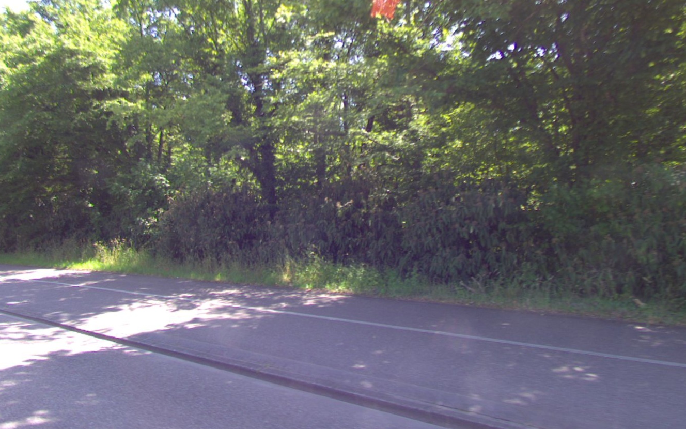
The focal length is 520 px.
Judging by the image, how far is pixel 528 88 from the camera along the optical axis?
34.9 feet

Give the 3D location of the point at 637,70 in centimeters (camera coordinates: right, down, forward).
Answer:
(472, -227, 903)

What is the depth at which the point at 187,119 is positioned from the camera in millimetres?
12983

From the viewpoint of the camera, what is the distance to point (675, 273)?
28.9ft

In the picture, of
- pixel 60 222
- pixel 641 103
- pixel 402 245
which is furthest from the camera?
pixel 60 222

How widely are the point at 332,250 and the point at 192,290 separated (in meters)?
4.31

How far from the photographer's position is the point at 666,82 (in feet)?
36.9

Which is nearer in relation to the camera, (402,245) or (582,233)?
(582,233)

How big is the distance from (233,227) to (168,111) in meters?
4.47

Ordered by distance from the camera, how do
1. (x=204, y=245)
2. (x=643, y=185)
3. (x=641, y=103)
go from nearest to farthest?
(x=641, y=103)
(x=643, y=185)
(x=204, y=245)

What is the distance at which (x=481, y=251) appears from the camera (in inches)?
433

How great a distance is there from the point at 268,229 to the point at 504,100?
745 cm

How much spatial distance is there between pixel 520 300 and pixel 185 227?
1090cm

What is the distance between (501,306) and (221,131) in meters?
7.65

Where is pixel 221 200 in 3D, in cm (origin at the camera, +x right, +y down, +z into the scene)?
(-390, -43, 1616)

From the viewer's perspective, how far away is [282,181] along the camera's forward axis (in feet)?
54.6

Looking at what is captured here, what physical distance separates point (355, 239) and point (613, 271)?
6.19 meters

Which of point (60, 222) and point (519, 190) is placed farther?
point (60, 222)

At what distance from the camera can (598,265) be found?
1028cm

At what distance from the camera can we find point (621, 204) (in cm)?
965

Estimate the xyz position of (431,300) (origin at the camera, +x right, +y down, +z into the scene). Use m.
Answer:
(1.51, 1.46, 9.24)

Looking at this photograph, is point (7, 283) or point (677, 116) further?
point (7, 283)

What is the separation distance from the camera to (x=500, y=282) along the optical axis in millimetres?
10280
